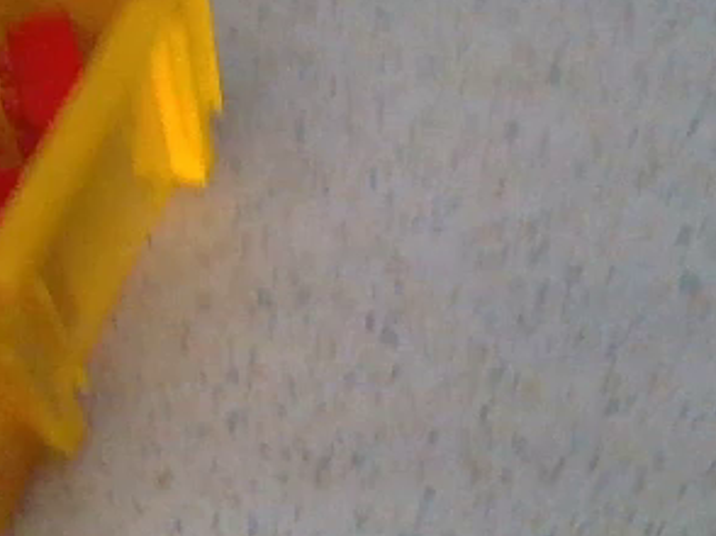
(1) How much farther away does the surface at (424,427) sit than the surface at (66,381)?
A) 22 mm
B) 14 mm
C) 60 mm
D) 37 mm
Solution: D
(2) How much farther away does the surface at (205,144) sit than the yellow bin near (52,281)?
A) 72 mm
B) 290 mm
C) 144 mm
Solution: A
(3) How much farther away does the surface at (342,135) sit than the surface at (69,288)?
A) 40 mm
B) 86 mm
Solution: B
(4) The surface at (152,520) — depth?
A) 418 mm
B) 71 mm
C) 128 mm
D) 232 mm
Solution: D
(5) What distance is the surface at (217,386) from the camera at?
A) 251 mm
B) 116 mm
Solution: A
